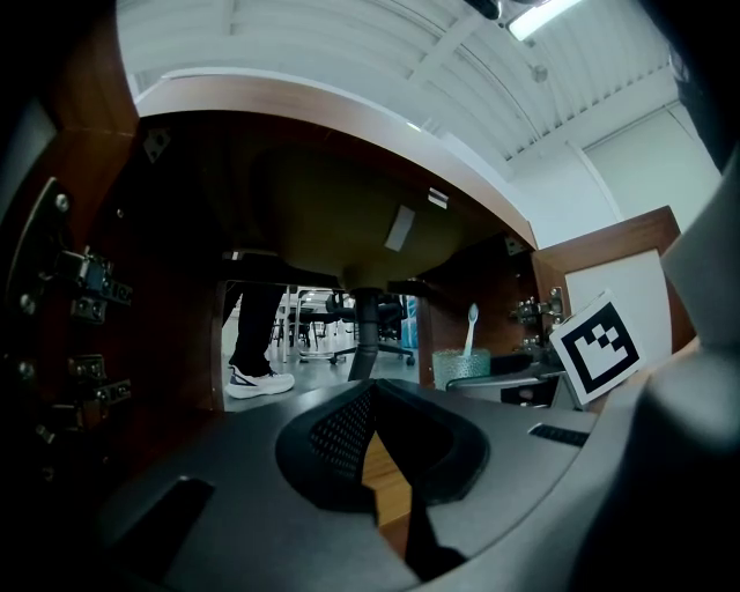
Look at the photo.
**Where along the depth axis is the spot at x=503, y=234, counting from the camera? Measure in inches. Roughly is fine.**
about 13 inches

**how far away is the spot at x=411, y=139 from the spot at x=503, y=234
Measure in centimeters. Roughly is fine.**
about 33 centimeters

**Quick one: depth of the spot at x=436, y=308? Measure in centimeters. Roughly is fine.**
about 51 centimeters

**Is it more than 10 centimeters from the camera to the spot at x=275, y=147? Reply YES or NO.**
YES

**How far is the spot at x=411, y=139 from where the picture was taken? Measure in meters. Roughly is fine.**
about 0.13 meters

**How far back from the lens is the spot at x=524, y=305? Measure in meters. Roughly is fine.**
about 0.28 meters

